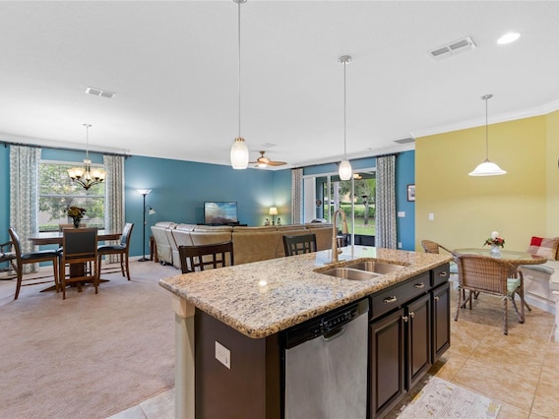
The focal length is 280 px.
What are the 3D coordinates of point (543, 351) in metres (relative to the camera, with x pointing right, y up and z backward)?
(2.43, -1.30, -2.50)

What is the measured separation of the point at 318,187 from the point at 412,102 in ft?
17.0

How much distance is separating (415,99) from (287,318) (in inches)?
144

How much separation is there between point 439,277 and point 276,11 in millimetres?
2395

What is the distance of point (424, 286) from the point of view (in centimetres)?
200

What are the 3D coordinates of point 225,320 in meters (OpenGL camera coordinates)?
(-0.22, -0.45, -1.14)

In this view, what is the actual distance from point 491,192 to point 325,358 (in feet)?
14.8

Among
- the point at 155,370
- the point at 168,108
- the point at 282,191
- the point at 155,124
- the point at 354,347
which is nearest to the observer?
the point at 354,347

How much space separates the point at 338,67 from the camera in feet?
9.26

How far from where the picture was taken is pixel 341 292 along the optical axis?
55.9 inches

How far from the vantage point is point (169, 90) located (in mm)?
3417

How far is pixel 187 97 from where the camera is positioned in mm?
3639

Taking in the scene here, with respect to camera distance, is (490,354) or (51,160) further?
(51,160)

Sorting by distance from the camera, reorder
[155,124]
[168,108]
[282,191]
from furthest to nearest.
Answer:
[282,191]
[155,124]
[168,108]

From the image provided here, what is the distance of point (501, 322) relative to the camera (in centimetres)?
313

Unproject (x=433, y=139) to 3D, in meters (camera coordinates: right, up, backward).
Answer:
(2.80, 1.28, -4.97)

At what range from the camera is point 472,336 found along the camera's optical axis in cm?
281

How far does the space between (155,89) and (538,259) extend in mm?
4792

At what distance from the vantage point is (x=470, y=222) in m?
4.55

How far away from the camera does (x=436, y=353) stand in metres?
2.16

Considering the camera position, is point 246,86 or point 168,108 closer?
point 246,86

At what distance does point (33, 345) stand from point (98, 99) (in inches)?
115

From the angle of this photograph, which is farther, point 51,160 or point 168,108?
point 51,160
